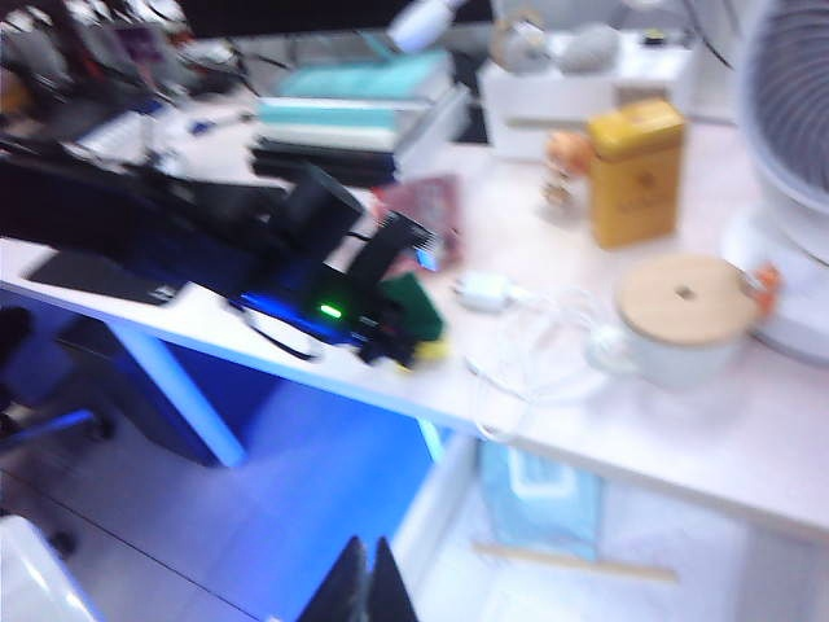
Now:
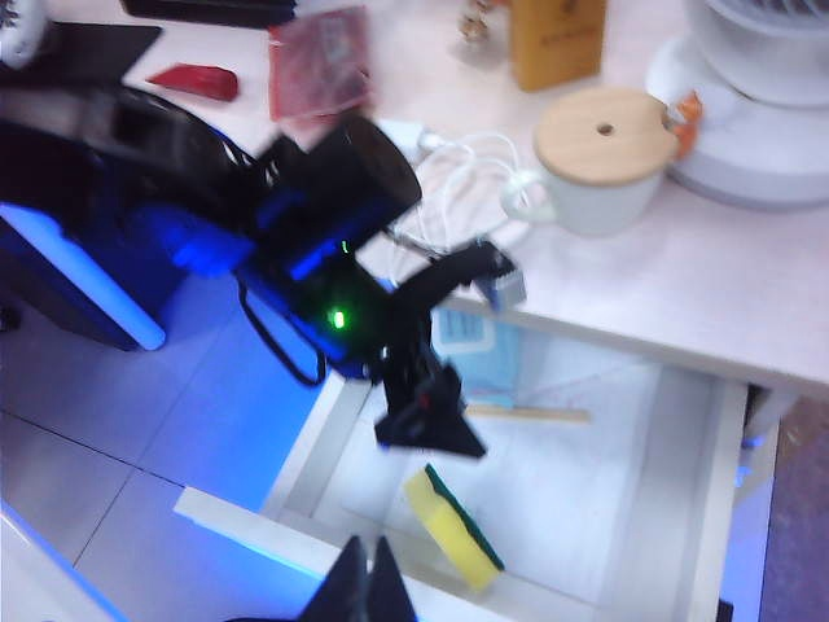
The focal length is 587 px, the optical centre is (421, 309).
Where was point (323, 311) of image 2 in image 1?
moved
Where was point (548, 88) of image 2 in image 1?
[626, 247]
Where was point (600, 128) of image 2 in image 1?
[678, 291]
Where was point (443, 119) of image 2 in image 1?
[527, 272]
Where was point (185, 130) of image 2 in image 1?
moved
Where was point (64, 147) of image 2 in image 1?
moved
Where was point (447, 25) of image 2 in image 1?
[531, 191]
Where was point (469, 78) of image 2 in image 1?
[551, 235]
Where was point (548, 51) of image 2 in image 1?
[626, 216]
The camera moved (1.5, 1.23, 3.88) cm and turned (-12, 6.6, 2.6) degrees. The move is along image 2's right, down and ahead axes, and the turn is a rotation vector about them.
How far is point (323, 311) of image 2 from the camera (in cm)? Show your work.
Same point in image 1: it moved, so can't triangulate
Depth by eye ~ 33.8 cm
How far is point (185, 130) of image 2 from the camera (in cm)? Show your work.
Same point in image 1: it moved, so can't triangulate
Depth by eye ~ 28.3 cm
